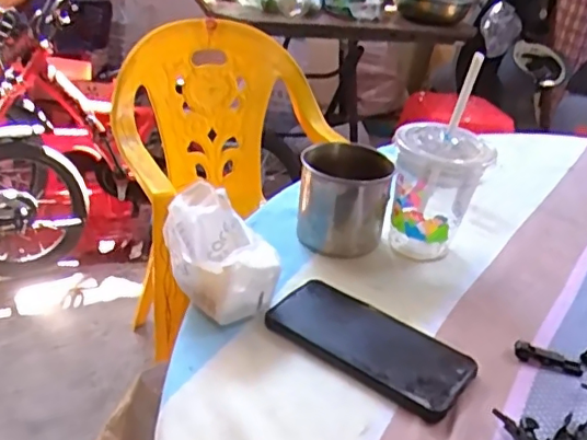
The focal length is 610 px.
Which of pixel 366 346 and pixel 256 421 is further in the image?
pixel 366 346

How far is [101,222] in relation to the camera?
1.891 meters

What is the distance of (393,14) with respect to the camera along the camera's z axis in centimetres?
194.9

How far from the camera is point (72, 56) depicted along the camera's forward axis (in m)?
1.942

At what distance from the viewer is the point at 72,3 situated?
1.765 metres

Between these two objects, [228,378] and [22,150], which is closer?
[228,378]

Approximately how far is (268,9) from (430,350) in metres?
1.504

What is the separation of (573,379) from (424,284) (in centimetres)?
15.4

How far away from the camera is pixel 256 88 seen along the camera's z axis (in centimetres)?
155.0

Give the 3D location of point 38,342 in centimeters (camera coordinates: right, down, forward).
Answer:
(-64.5, 30.9, 154.4)

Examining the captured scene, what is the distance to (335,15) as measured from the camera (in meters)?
1.906

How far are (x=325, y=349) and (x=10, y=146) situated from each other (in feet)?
4.482

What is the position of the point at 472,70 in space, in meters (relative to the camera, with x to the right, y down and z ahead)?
(0.699, -0.583, 2.401)

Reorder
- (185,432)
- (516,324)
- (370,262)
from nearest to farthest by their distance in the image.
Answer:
1. (185,432)
2. (516,324)
3. (370,262)

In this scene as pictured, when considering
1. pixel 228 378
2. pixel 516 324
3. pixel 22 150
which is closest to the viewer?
pixel 228 378

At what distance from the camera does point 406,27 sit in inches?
77.32

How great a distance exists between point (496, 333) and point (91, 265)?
5.005 ft

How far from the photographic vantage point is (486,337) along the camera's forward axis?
53.0cm

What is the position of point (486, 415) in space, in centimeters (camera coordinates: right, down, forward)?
(14.2, 14.3, 45.1)

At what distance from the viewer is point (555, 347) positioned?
527 millimetres

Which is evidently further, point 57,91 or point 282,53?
point 57,91

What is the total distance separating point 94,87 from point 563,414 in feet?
6.320

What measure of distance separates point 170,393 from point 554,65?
2152 mm
